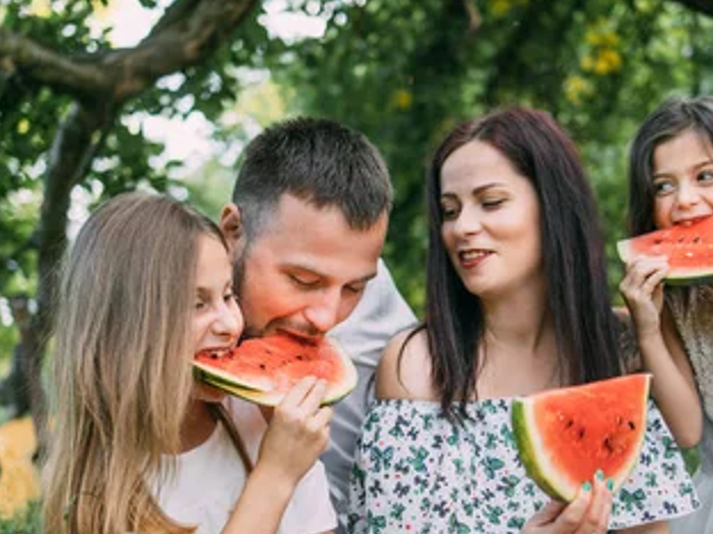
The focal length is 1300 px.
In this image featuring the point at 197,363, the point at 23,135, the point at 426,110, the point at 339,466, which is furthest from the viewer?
the point at 426,110

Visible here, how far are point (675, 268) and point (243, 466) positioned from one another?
1223mm

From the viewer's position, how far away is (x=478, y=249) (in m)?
3.33

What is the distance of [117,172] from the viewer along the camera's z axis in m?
6.17

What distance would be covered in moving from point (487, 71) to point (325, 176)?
524 cm

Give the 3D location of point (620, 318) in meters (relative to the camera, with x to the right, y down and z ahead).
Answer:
(0.75, 0.15, 3.65)

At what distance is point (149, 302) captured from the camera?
2.98 metres

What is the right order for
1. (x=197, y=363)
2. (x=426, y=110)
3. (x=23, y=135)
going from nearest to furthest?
1. (x=197, y=363)
2. (x=23, y=135)
3. (x=426, y=110)

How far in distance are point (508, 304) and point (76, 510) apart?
4.18 ft

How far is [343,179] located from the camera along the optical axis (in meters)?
3.47

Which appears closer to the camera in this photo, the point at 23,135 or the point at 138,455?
the point at 138,455

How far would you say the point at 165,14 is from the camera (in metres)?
5.72

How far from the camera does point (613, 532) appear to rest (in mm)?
3360

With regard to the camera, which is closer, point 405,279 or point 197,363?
point 197,363

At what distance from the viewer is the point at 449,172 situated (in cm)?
344

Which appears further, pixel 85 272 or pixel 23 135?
pixel 23 135

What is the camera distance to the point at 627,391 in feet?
10.0

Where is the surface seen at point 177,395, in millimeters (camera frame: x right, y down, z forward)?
(-409, 295, 2963)

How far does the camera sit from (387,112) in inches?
319

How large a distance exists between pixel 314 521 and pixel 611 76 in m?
6.29

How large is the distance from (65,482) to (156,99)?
3.49 meters

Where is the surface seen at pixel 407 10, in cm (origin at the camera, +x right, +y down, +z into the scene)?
(31, -153, 777)

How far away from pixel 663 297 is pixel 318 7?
390 centimetres
